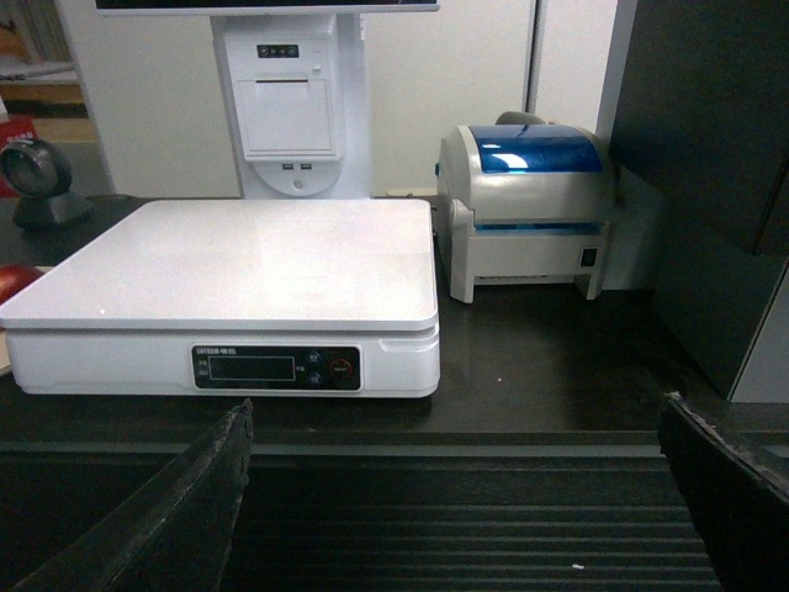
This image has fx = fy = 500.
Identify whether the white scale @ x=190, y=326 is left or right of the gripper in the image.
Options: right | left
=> left
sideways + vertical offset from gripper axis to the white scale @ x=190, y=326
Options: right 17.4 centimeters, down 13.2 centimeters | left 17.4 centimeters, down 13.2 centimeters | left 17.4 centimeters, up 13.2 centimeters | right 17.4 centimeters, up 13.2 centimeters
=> left 17.4 centimeters, down 13.2 centimeters
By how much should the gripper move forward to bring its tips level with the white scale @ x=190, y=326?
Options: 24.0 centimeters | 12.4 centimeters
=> 24.0 centimeters
